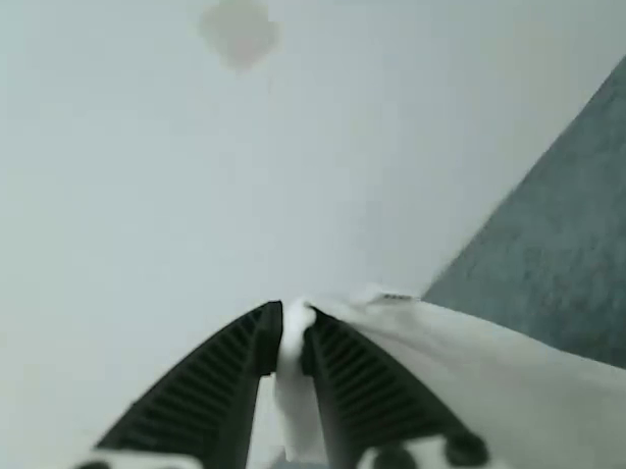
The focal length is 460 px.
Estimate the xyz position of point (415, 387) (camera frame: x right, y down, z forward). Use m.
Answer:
(0.021, 0.031, 0.094)

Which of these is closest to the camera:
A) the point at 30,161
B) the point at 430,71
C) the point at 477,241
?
the point at 30,161

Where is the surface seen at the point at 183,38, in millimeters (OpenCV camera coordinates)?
(-118, -178, 420)

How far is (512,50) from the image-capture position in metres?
0.508

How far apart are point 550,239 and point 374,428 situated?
47.5 cm

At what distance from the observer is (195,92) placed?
433 millimetres

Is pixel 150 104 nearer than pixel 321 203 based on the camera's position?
Yes

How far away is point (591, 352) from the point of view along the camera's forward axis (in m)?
0.392

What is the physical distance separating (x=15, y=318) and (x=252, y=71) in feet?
1.033

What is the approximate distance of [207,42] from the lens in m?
0.422

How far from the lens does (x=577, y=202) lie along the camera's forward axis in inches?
19.66

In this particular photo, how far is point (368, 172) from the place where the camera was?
49.3cm

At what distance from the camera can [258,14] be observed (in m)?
0.428

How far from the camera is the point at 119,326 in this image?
1.491 feet

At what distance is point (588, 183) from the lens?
1.659 feet

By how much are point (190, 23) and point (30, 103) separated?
0.510 ft

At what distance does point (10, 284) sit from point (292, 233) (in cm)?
26.3

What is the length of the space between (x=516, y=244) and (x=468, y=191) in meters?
0.081

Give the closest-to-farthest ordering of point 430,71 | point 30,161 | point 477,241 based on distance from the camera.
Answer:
point 30,161
point 430,71
point 477,241

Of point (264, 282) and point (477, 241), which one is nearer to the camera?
point (264, 282)

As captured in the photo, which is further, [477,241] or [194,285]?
[477,241]

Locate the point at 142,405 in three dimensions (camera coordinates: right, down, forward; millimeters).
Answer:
(-33, 33, 90)

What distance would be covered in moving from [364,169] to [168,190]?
201mm
